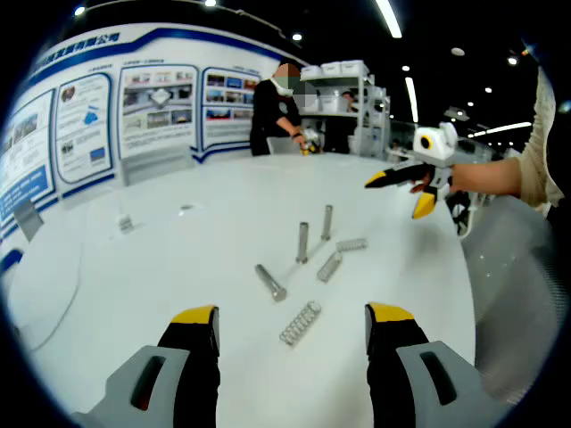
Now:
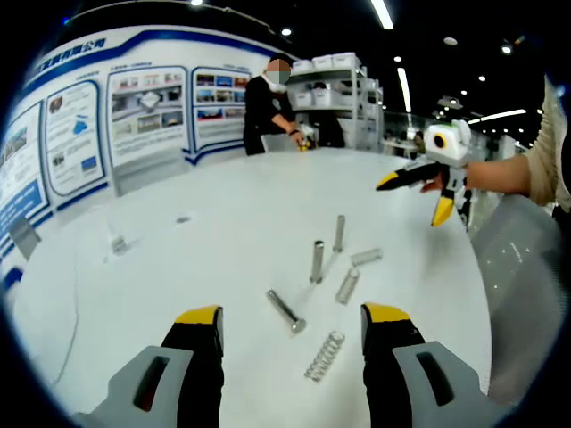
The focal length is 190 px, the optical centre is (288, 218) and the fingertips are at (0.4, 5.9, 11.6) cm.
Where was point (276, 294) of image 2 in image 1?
[264, 267]
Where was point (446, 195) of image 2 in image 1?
[429, 191]
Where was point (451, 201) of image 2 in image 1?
[433, 196]
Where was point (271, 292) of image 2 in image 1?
[259, 266]
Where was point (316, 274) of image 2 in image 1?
[301, 254]
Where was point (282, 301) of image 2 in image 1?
[268, 274]
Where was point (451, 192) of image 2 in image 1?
[433, 188]
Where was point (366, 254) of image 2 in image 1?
[351, 242]
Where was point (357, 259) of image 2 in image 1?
[342, 245]
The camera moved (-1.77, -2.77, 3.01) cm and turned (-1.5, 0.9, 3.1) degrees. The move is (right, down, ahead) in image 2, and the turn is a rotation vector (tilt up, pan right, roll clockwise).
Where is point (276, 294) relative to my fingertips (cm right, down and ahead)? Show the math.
In image 1: (264, 267)
Lens distortion: small
With the camera's turn undone = (264, 267) rotated by (1.5, -0.9, -3.1) degrees = (264, 263)
Shift in y = 263 - 294 = -31 px
Pixels from centre = 263 - 218 = 45 px
Depth = (focal length × move down - pixels from centre × move ahead) / shift = (190 × (-2.77) - 45 × 3.01) / (-31) = (-526.3 - 135.45) / (-31) = -661.75 / (-31) = 21.3 cm
Right of the camera ≈ -1.4 cm
Down from the camera ≈ 9.0 cm
From the fingertips = (right, down, depth) - fingertips = (-1.4, 9.0, 21.3) - (0.4, 5.9, 11.6) = (-1.8, 3.1, 9.7) cm
Would closing now pinch that exact spot? no
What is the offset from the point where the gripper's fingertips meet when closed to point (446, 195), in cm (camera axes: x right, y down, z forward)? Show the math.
In image 1: (429, 191)
Lens distortion: too large to triangulate
Depth by eye ≈ 19.9 cm
Right of the camera ≈ 22.4 cm
Down from the camera ≈ -3.2 cm
From the fingertips = (right, down, depth) - fingertips = (22.4, -3.2, 19.9) - (0.4, 5.9, 11.6) = (22.0, -9.1, 8.3) cm
Would closing now pinch that exact spot? no
